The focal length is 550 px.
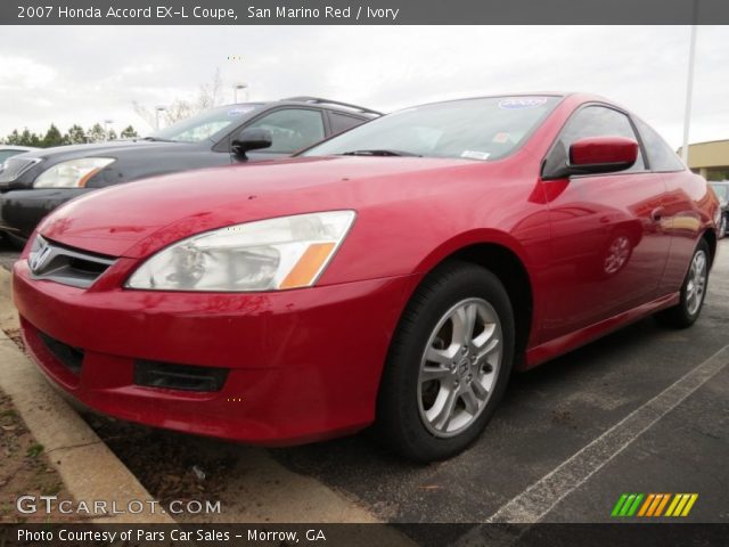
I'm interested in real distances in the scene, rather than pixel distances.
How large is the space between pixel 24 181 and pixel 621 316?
3.82 metres

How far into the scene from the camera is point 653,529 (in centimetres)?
160

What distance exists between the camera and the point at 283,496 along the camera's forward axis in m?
1.70

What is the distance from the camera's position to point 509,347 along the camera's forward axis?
82.0 inches

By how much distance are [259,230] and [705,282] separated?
143 inches

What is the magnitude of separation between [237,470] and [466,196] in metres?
1.19

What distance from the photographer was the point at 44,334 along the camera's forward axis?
1.87 m

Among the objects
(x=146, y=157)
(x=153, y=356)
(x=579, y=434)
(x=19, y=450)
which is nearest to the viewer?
(x=153, y=356)

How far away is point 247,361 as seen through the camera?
1442mm

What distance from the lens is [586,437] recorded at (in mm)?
2127

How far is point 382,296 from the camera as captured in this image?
5.16 feet

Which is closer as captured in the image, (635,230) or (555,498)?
(555,498)

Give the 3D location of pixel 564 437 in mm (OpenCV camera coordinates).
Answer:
(768, 628, 2127)

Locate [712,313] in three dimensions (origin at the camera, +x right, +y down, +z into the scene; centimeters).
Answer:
(264, 31, 420)

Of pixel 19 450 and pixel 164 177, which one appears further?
pixel 164 177

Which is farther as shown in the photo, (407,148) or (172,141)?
(172,141)

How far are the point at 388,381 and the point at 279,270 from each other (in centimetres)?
48

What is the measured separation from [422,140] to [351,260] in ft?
3.98

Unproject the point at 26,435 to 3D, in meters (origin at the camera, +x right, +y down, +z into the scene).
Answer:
(-1.15, 0.55, 1.89)

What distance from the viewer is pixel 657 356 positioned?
315 cm

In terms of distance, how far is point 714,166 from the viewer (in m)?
40.6

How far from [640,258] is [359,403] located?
1871 millimetres

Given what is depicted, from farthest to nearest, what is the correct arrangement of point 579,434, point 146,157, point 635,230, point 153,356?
1. point 146,157
2. point 635,230
3. point 579,434
4. point 153,356
